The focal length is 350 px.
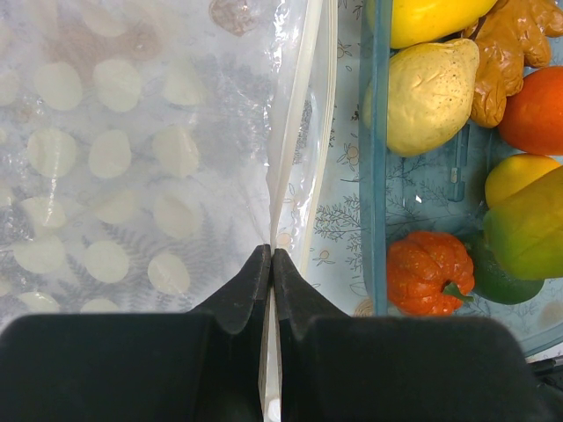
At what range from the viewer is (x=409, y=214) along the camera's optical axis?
0.325 meters

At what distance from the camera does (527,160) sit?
0.959 feet

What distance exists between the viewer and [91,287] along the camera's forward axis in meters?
0.261

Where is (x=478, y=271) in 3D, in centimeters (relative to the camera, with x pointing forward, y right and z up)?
(30.5, 18.2, -5.1)

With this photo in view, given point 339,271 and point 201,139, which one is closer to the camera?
point 201,139

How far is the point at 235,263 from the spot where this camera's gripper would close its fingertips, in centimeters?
14.5

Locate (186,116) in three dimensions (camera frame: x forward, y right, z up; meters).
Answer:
(0.249, -0.064, 0.071)

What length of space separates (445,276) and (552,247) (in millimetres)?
121

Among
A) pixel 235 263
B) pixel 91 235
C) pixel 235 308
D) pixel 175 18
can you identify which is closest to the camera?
pixel 235 308

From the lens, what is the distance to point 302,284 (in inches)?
3.93

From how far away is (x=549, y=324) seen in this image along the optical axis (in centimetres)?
42.6

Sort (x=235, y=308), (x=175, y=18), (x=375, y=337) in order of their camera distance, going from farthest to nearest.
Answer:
(x=175, y=18) → (x=235, y=308) → (x=375, y=337)

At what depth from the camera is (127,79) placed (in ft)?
0.765

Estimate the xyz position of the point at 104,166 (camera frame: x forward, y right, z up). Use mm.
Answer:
(243, -121, 34)

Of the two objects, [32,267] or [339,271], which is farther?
[339,271]

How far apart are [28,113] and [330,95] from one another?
209 mm

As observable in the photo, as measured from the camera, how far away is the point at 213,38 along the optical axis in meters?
0.241

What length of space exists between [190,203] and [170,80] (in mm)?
90

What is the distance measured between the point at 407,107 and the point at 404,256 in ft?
0.403

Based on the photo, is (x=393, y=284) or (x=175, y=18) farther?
(x=393, y=284)

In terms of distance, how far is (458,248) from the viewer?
0.952 ft

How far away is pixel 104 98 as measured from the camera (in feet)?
0.763

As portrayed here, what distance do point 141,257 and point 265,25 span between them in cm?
19.7

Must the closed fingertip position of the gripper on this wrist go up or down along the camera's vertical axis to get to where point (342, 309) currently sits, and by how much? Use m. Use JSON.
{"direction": "down", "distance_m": 0.074}

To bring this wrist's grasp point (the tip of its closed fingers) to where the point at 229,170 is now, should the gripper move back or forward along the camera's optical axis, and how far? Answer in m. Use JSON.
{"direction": "forward", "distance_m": 0.119}

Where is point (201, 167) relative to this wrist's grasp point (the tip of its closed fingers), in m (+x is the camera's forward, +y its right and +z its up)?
(0.113, -0.054, 0.053)

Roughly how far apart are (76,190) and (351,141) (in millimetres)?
215
